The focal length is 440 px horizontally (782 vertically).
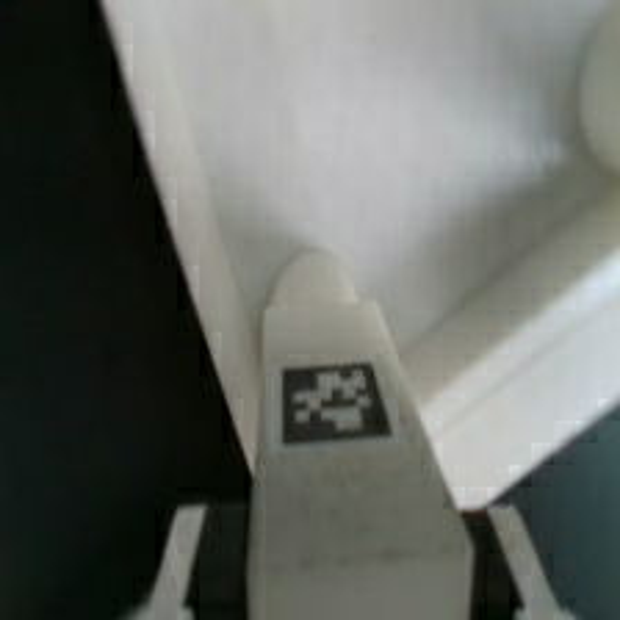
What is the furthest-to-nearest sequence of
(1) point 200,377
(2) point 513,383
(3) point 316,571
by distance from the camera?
(1) point 200,377, (2) point 513,383, (3) point 316,571

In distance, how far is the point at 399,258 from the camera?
0.150 meters

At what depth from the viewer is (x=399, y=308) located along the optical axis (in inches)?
6.02

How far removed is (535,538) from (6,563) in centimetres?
20.3

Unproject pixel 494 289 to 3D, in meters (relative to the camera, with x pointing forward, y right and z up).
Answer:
(0.151, 0.062, 0.003)

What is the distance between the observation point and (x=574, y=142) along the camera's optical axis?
5.81 inches

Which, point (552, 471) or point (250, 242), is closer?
point (250, 242)

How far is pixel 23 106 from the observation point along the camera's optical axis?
135 mm

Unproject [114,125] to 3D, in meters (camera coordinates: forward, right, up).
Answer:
(0.138, -0.063, 0.032)

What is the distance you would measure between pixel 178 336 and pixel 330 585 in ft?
0.335

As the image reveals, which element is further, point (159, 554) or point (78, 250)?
point (159, 554)

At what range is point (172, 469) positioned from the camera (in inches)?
6.27

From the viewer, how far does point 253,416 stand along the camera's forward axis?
129 millimetres

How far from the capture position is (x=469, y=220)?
150 mm

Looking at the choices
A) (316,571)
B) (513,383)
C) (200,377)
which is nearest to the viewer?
(316,571)

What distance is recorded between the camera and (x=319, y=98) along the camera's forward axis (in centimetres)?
13.9

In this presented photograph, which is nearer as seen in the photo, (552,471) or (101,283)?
(101,283)

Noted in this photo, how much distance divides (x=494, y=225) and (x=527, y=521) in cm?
7.3

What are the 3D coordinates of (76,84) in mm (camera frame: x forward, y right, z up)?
(135, -73, 38)

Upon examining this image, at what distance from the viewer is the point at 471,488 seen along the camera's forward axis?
0.136 metres

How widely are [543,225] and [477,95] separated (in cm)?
3.6

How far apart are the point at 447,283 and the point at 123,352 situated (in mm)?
113

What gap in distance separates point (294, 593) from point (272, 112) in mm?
96
